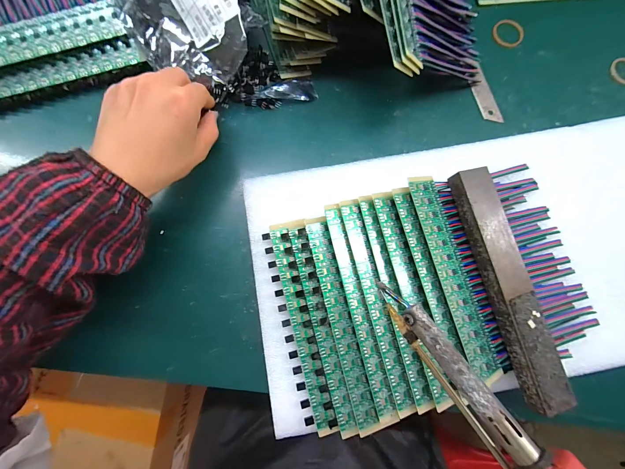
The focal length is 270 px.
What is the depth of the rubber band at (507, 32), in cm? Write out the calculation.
Opposite edges: (491, 33), (524, 33)
True size ≈ 3.6 cm
Size in the image = 524 − 491 = 33 px
Depth = focal length × true size / size in the image = 270 × 3.6 / 33 = 29.5 cm
